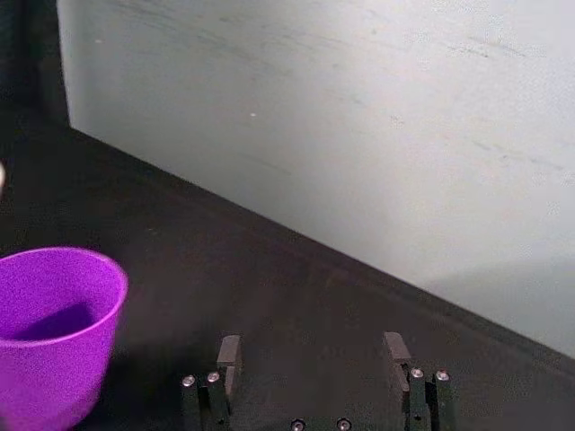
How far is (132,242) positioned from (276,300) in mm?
151

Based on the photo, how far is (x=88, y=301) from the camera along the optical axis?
0.647 feet

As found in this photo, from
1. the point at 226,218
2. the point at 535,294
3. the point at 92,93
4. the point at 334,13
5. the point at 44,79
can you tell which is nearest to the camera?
the point at 226,218

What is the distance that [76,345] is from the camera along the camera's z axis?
0.14m

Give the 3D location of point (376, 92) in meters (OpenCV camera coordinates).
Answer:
(0.162, -0.223, 0.633)

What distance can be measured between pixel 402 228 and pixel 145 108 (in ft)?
2.08

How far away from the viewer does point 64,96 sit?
779 millimetres

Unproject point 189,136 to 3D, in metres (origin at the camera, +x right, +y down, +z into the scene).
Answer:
(-0.222, -0.180, 0.804)

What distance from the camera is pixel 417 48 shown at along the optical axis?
586 millimetres

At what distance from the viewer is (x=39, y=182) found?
38.4cm

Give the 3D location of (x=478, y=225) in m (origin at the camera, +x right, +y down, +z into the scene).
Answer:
(0.357, 0.018, 0.655)

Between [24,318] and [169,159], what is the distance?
70.5cm

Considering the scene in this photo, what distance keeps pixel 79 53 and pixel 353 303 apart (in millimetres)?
871

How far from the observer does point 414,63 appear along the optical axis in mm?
596

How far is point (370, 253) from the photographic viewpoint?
75.5 cm

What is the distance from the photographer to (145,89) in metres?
0.80

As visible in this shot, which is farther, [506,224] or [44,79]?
[44,79]

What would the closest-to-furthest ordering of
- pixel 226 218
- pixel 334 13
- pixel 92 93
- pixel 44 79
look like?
1. pixel 226 218
2. pixel 334 13
3. pixel 44 79
4. pixel 92 93

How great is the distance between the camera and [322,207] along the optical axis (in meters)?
0.75

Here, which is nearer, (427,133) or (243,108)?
(427,133)

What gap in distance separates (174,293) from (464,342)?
28.8cm

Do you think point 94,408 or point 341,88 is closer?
point 94,408

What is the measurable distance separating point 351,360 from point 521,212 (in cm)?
50.0
